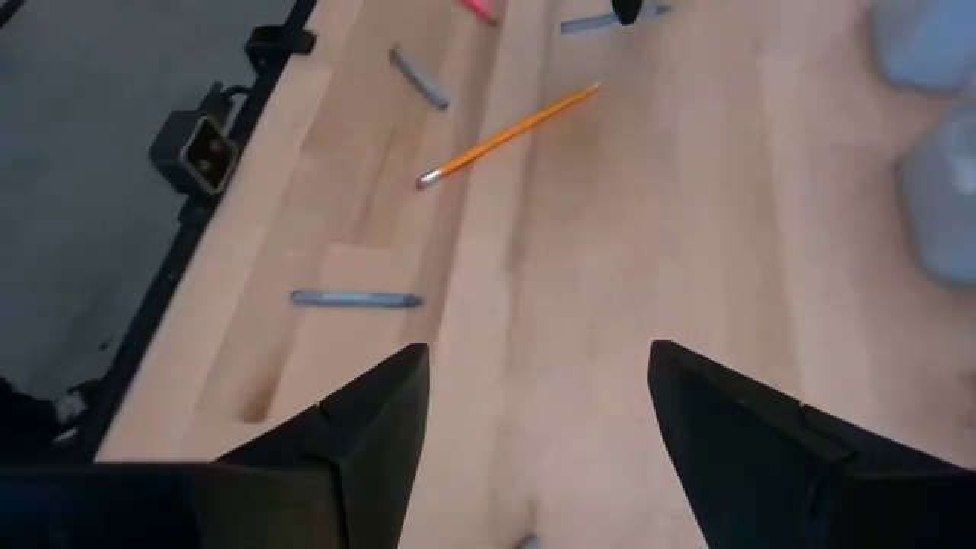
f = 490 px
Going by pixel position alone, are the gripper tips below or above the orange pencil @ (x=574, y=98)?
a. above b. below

b. below

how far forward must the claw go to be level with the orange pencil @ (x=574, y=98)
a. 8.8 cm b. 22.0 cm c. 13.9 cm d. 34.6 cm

d. 34.6 cm

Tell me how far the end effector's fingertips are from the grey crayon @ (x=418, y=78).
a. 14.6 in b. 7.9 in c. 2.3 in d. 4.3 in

a. 14.6 in

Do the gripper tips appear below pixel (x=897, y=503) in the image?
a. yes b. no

b. no

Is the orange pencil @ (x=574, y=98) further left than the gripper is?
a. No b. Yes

a. No

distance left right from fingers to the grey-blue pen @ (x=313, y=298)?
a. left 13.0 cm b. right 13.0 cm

a. left 13.0 cm

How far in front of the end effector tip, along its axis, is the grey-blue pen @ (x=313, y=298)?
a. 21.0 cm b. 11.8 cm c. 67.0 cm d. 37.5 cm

a. 21.0 cm

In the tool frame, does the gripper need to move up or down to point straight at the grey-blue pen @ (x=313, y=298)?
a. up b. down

b. down

